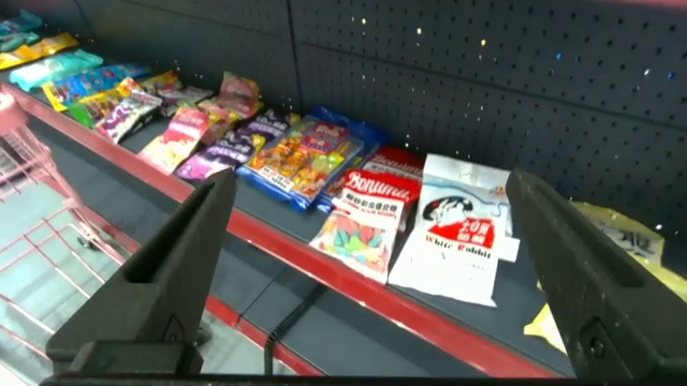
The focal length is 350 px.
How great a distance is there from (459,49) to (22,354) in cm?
128.3

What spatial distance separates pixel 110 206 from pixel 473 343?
121.0cm

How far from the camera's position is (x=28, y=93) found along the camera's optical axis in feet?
3.007

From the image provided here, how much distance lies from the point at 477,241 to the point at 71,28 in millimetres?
1428

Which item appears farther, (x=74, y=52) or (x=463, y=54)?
(x=74, y=52)

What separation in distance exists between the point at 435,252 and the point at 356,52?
379 millimetres

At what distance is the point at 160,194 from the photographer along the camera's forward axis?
1.197 m

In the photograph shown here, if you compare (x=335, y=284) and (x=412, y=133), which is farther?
(x=412, y=133)

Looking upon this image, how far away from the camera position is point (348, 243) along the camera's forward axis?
1.721 ft

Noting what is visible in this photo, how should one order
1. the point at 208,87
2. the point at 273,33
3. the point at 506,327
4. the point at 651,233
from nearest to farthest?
1. the point at 506,327
2. the point at 651,233
3. the point at 273,33
4. the point at 208,87

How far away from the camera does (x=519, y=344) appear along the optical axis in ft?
1.409

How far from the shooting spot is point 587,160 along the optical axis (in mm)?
538

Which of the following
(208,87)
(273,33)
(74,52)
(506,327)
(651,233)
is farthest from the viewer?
(74,52)

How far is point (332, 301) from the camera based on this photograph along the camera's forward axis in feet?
2.995

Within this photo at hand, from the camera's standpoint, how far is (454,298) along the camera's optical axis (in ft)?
1.543

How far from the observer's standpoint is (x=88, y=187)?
4.075ft

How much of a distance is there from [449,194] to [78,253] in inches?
47.45

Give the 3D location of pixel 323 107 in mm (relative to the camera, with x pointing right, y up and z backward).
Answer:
(-43, 185, -744)

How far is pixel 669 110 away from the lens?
17.65 inches

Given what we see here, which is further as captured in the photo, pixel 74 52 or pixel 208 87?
pixel 74 52

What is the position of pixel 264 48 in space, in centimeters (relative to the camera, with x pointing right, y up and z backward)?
(-16.8, 31.1, -74.6)

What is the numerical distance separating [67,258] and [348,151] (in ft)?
3.514

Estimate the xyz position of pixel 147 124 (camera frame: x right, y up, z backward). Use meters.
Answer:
(-0.453, 0.163, -0.810)
